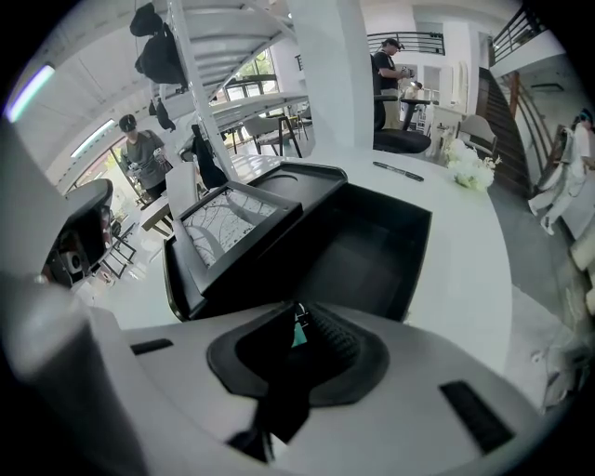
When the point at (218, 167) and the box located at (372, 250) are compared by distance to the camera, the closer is the box located at (372, 250).
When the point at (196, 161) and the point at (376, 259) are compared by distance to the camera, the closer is the point at (376, 259).
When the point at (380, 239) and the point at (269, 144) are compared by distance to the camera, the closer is the point at (380, 239).
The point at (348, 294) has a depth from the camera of 13.8 centimetres.
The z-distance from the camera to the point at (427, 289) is 12.4 centimetres.
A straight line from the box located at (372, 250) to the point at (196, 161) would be 55.1 centimetres long.
